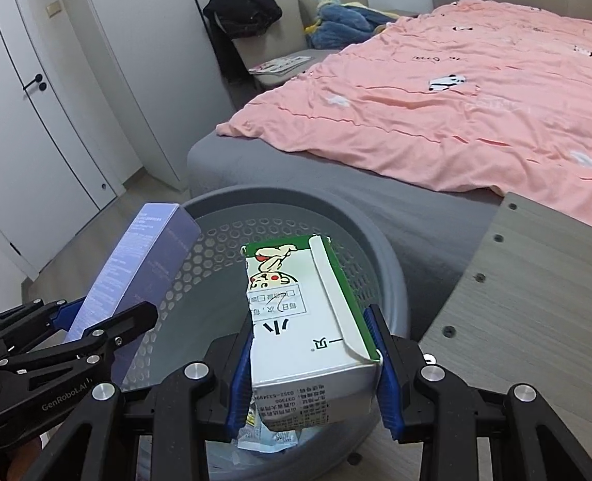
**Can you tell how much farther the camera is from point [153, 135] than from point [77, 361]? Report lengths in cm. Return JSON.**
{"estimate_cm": 130.8}

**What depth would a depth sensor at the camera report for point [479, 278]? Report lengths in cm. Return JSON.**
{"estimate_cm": 19.5}

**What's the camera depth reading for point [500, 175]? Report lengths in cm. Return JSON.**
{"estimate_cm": 38.3}

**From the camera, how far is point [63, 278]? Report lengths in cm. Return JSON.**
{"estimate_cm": 147.3}

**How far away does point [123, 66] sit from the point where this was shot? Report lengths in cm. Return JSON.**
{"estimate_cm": 115.3}

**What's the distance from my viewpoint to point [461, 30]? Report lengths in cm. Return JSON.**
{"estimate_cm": 95.6}

